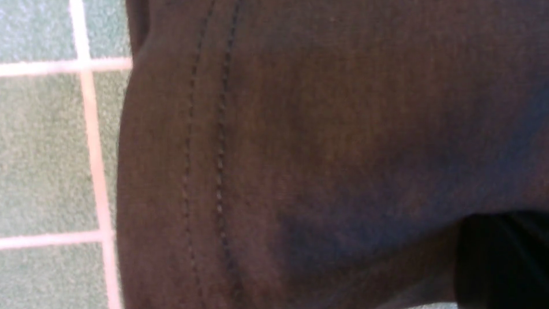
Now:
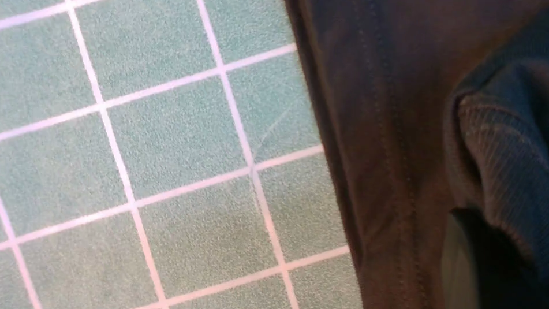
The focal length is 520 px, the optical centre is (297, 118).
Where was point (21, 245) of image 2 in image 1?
out of view
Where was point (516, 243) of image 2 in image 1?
on the gripper
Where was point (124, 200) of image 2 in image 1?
out of view
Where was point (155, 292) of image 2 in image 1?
[76, 42]
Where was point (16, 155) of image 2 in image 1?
out of view
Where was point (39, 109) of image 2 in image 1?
out of view
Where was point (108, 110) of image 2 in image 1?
out of view
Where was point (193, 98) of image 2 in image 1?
out of view
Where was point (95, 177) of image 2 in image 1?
out of view
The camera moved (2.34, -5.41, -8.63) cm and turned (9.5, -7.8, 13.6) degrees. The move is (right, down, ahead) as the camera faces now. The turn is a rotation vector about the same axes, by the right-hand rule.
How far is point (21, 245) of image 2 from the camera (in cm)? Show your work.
Match in image 1: out of view, so can't triangulate
Depth by eye ≈ 20.0 cm
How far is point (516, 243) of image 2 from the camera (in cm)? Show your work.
Match in image 1: it moves with the camera, so can't triangulate
Depth by eye ≈ 10.0 cm
